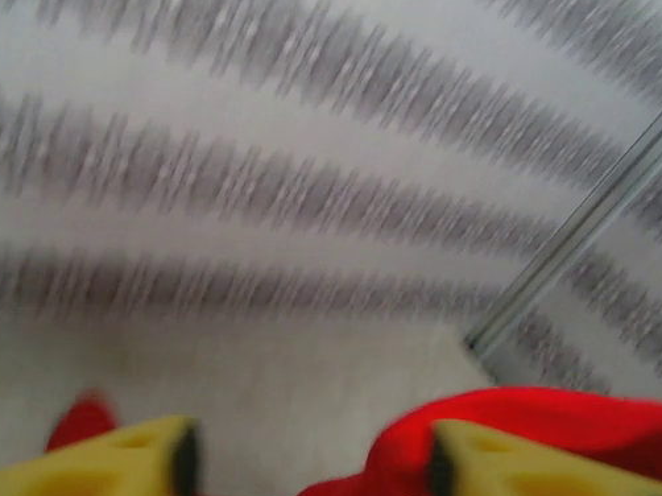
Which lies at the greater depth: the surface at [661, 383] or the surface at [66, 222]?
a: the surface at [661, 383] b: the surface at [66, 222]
a
